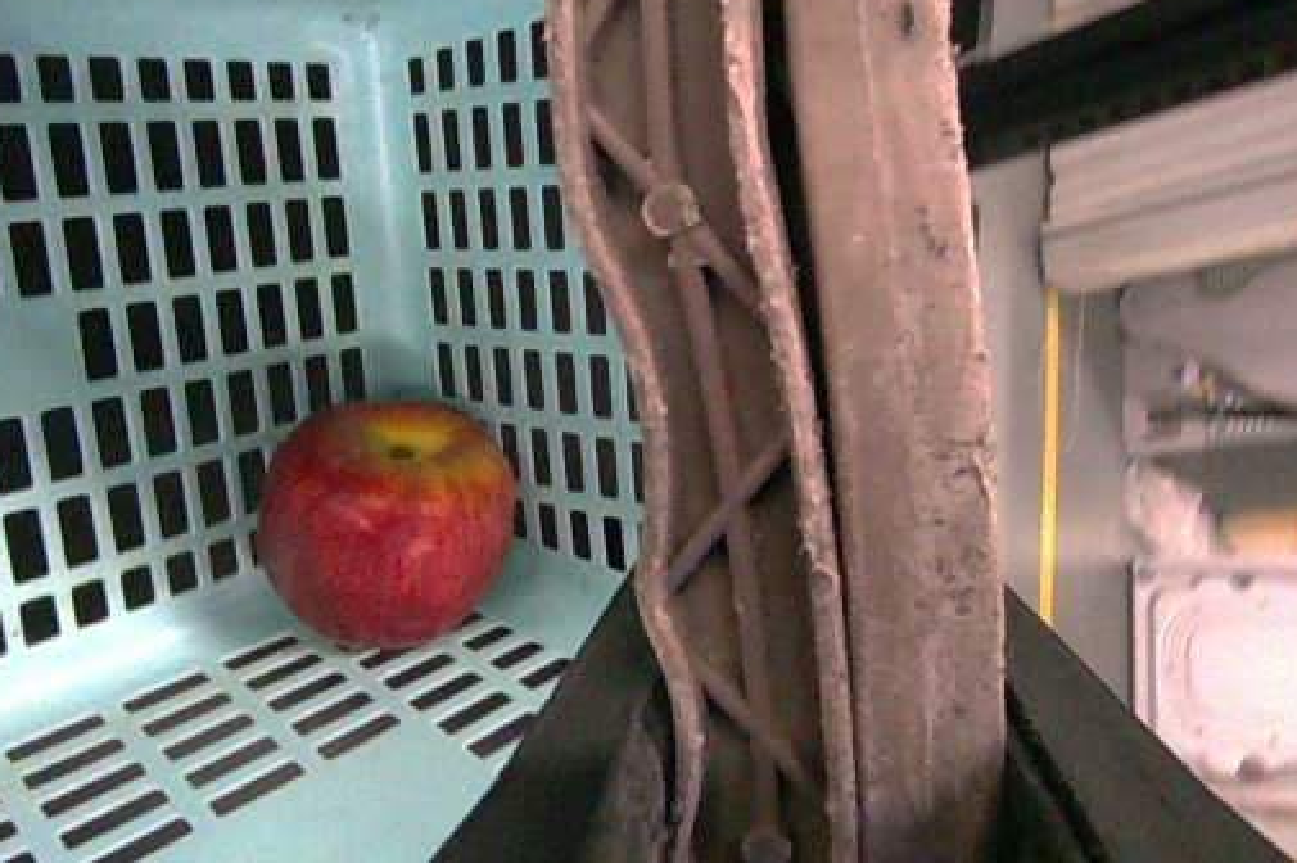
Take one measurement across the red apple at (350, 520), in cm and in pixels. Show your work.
Actual size ≈ 7.6 cm
Opposite edges: (259, 510), (512, 538)
Size in pixels = √((512 - 259)² + (538 - 510)²) = 255 px
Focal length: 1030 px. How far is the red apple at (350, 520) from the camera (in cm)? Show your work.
Depth = focal length × actual size / size in pixels = 1030 × 7.6 / 255 = 30.7 cm
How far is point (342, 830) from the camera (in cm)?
24.7
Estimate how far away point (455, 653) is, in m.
0.31
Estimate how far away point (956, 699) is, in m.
0.07
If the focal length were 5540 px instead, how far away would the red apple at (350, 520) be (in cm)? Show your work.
Depth = focal length × actual size / size in pixels = 5540 × 7.6 / 255 = 165.1 cm
